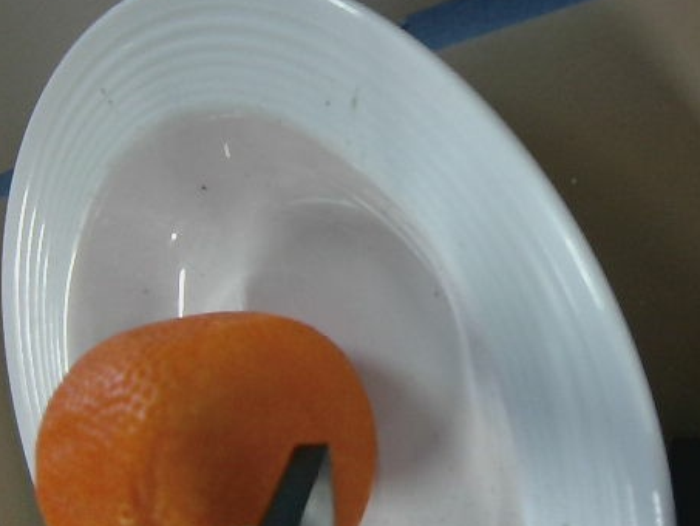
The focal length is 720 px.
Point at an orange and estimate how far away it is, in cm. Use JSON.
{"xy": [172, 427], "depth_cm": 14.0}
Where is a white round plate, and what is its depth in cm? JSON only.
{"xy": [244, 143], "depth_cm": 18.1}
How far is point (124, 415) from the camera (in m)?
0.141
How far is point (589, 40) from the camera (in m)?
0.148
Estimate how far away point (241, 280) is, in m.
0.212
